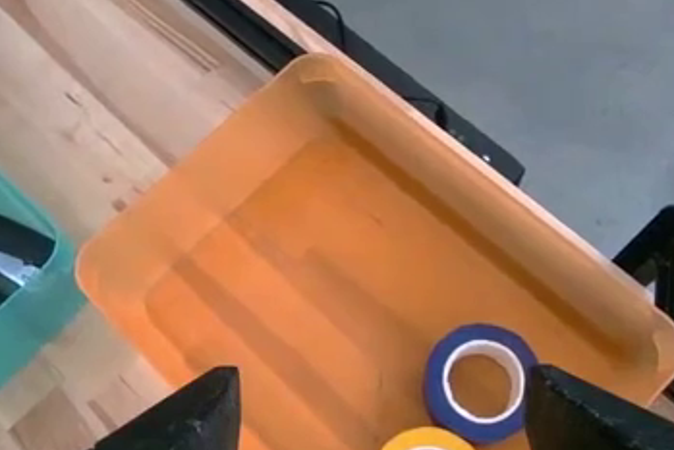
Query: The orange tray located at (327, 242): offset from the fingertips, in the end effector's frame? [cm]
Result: The hand-frame displacement from the fingertips to the orange tray located at (327, 242) is 1.4 cm left, 5.7 cm down and 27.5 cm forward.
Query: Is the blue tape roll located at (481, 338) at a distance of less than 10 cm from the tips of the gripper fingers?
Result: nope
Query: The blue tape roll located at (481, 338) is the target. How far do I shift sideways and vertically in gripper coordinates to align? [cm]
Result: It's 7.0 cm right and 9.1 cm down in the gripper's frame.
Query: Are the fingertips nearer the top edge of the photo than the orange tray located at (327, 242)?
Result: Nope.
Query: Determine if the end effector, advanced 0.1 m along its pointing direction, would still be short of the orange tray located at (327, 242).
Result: yep
